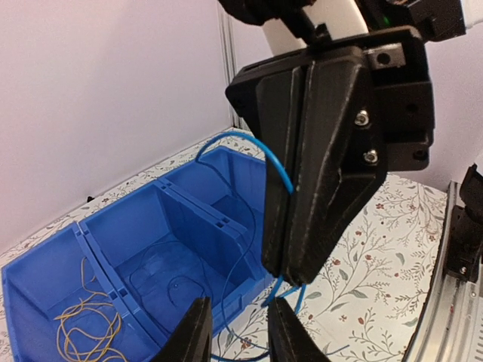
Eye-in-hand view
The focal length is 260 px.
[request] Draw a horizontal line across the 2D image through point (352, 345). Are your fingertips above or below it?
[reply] Above.
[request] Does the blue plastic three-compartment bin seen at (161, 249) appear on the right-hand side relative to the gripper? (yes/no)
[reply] No.
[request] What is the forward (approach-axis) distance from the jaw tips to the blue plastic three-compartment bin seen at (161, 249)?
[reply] 271 mm.
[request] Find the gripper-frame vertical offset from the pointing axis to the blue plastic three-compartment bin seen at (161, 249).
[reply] 212 mm down.
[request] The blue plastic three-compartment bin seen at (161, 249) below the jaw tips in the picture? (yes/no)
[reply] No.
